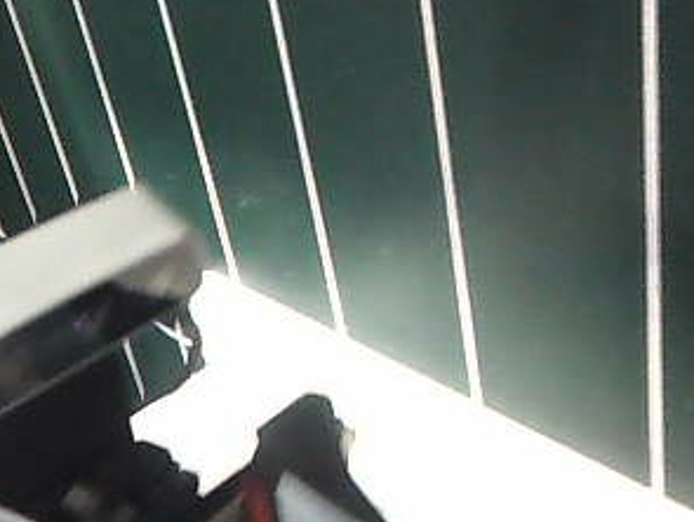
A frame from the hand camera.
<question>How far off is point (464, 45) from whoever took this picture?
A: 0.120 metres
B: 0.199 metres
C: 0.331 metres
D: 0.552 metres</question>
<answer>C</answer>
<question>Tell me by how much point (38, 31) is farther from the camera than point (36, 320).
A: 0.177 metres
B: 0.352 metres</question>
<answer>B</answer>
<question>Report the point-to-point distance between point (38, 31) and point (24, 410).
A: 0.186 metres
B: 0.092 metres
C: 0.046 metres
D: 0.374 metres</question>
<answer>D</answer>
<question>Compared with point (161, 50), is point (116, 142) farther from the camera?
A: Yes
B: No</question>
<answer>A</answer>
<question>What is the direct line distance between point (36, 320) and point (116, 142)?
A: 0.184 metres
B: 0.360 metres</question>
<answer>B</answer>
